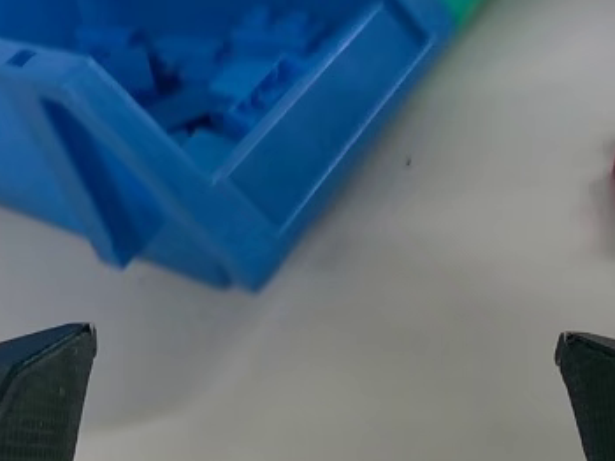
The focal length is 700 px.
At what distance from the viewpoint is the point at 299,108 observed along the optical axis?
0.637ft

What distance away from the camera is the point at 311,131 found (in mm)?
195

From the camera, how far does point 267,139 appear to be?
184 mm

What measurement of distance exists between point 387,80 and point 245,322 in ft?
0.280

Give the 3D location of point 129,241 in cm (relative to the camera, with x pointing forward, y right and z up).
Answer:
(20.0, -5.2, -0.3)

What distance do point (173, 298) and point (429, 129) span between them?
10.8 centimetres

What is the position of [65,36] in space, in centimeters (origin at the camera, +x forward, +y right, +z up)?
(28.2, -9.7, 7.7)

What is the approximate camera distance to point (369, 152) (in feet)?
0.815

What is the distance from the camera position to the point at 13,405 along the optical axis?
0.229 ft

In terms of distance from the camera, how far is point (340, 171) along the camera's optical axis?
0.199 m

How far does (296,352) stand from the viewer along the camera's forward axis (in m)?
0.192

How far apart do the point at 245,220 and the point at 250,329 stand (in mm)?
43

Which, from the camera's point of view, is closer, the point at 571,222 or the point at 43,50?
the point at 43,50

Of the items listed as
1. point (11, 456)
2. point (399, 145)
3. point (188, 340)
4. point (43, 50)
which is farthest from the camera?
point (399, 145)

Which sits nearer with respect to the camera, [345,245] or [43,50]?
[43,50]

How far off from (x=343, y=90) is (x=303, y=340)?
73mm

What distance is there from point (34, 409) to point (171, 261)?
14.3cm

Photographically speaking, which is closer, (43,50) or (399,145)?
(43,50)

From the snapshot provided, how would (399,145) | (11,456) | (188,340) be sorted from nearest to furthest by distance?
1. (11,456)
2. (188,340)
3. (399,145)

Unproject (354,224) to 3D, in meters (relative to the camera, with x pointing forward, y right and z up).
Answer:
(0.225, 0.015, 0.002)

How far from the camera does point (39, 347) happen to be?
0.272 feet

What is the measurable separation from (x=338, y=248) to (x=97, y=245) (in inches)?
2.86

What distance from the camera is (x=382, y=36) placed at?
220mm
